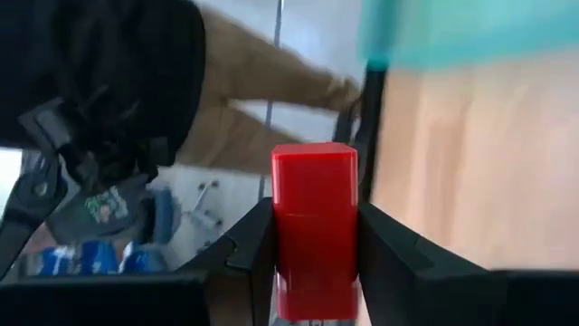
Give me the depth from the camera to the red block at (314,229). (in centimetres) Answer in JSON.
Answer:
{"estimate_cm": 8.8}
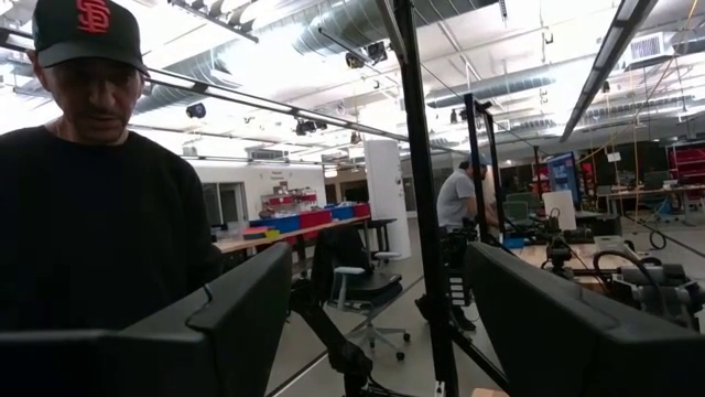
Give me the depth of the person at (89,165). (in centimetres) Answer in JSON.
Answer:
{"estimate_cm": 58.0}
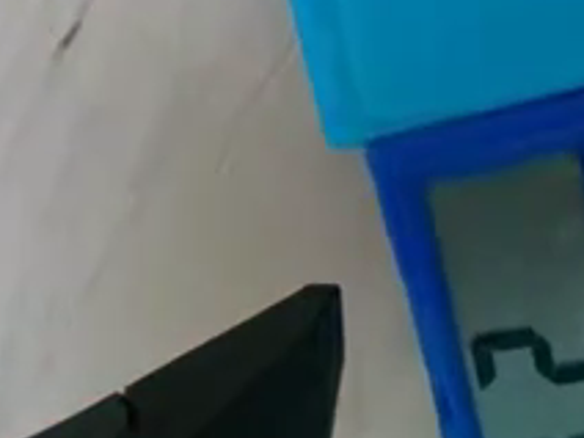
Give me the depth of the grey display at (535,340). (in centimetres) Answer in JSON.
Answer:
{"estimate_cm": 12.3}
